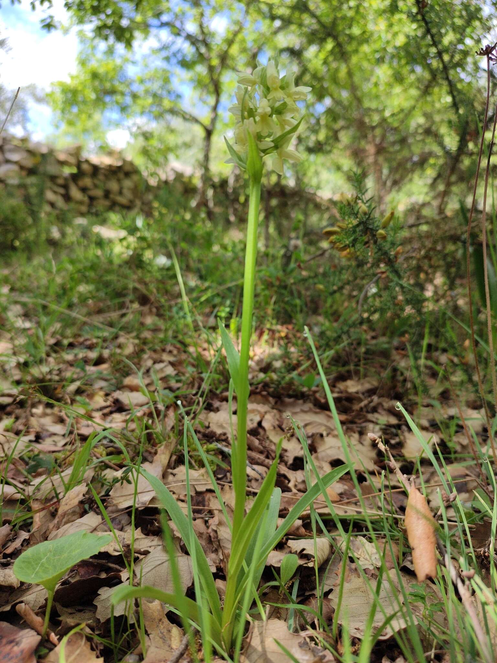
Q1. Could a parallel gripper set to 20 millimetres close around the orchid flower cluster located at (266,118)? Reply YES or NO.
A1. NO

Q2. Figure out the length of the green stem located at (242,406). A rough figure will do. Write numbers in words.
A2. Two hundred millimetres

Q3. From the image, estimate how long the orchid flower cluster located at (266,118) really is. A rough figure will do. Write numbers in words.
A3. Fifty-three millimetres

